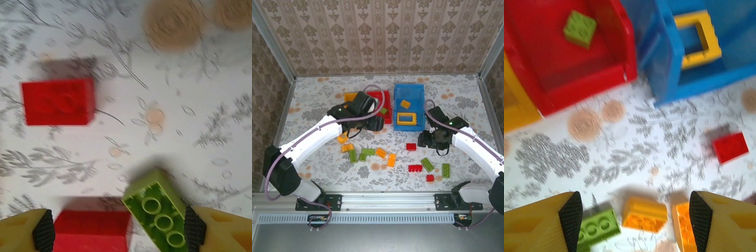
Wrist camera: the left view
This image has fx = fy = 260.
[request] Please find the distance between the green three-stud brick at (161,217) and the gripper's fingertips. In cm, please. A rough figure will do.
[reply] 11 cm.
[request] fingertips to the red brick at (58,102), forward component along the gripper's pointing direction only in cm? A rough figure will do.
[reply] 10 cm.
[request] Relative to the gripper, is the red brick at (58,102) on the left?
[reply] Yep.
